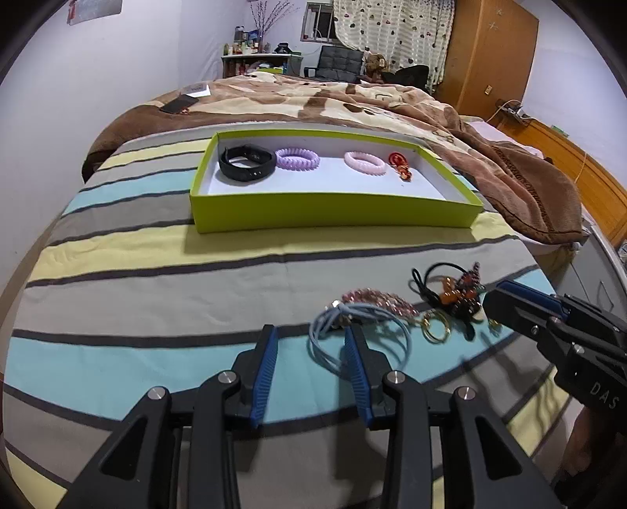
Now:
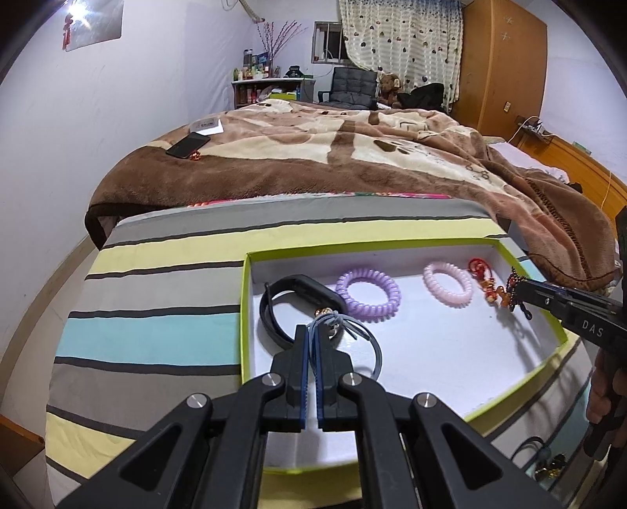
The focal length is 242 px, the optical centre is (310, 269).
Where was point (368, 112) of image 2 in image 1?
[346, 84]
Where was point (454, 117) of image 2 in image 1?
[435, 96]
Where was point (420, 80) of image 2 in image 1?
[406, 61]
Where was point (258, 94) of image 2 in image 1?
[246, 68]
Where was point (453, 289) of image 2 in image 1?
[368, 165]
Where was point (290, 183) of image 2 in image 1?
hidden
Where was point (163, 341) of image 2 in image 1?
[151, 184]
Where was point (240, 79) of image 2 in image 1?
[230, 54]
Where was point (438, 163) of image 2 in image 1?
[402, 123]
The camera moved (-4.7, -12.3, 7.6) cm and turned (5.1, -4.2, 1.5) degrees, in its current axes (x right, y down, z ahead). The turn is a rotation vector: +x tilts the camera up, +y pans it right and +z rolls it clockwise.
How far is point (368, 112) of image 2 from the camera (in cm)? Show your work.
Same point in image 1: (346, 84)
Lens distortion: too large to triangulate
Depth by eye ≈ 101.8 cm
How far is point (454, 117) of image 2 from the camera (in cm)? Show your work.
Same point in image 1: (435, 96)
Lens distortion: too large to triangulate
Depth by eye ≈ 169.0 cm
